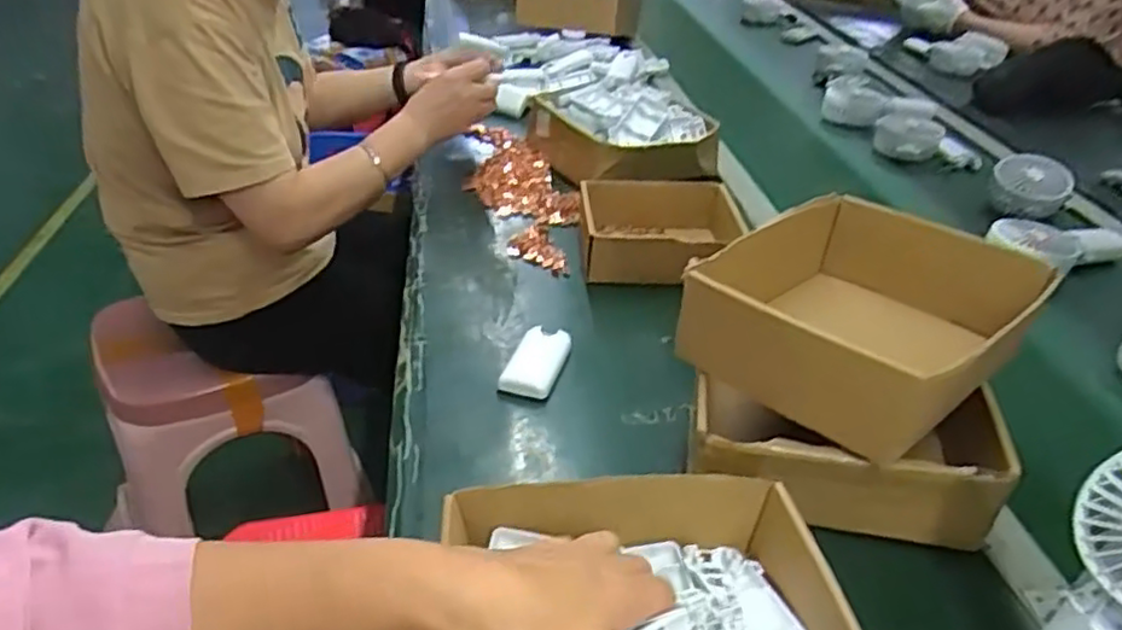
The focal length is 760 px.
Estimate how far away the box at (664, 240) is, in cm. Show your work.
Endpoints: (580, 227), (747, 227)
Real size ≈ 18.3 cm
Size in pixels = 747 - 580 = 167 px
Depth = focal length · real size / size in pixels = 760 · 18.3 / 167 = 83.3 cm
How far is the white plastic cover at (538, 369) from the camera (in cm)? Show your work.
Endpoints: (559, 329), (524, 400)
Real size ≈ 7.0 cm
Size in pixels = √((559 - 524)² + (400 - 329)²) = 79 px
Depth = focal length · real size / size in pixels = 760 · 7.0 / 79 = 67.3 cm
